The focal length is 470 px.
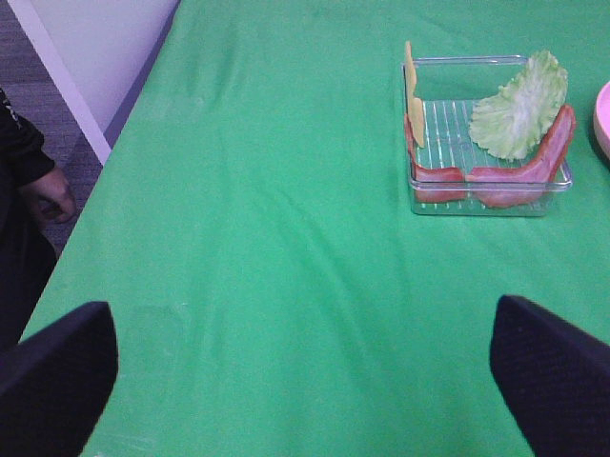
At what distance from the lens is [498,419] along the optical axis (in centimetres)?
32.8

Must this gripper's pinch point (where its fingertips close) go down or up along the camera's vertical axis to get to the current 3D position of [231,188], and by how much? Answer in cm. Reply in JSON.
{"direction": "up", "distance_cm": 5.2}

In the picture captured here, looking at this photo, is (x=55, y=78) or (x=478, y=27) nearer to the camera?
(x=55, y=78)

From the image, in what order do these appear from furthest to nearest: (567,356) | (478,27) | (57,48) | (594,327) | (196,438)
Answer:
(478,27)
(57,48)
(594,327)
(196,438)
(567,356)

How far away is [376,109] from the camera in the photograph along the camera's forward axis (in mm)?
550

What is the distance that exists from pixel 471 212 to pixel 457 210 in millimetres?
13

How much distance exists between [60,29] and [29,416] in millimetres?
531

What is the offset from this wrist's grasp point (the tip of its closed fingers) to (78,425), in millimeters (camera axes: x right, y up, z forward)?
(-48, -15, -19)

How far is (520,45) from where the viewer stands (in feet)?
1.999

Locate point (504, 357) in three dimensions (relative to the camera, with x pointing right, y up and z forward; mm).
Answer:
(49, -36, 115)

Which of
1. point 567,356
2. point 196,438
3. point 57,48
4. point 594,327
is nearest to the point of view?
point 567,356

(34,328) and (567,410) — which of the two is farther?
(34,328)

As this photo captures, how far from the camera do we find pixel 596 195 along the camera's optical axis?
17.53 inches

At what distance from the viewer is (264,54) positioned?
0.640 m

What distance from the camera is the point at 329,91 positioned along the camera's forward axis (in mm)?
579

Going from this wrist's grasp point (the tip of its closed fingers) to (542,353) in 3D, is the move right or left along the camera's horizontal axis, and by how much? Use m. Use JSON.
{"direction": "right", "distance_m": 0.050}

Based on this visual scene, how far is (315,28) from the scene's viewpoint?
0.676 meters

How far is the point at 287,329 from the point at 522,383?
0.942ft

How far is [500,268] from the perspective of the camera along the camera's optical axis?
403 millimetres

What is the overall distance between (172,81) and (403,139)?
312 millimetres

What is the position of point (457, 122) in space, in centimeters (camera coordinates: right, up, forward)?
(17.1, 9.5, 52.4)

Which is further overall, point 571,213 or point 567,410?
point 571,213

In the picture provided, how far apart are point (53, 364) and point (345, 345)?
11.77 inches

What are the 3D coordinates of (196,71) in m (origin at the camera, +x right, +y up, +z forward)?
(-0.141, 0.180, 0.627)

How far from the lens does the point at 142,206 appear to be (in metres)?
0.480

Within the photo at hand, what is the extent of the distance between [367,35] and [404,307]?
0.417 meters

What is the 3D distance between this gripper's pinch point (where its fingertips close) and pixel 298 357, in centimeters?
25.9
